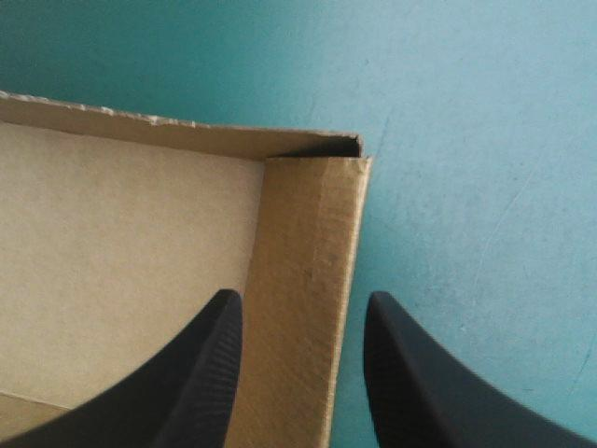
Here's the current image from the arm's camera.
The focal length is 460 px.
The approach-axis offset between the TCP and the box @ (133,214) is 0.160 m.
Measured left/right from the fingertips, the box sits 0.102 m left.
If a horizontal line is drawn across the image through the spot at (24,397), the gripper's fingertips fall above it.
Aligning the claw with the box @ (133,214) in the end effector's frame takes 0.102 m left and 0.034 m down.
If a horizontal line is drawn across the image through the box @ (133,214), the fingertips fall below it.
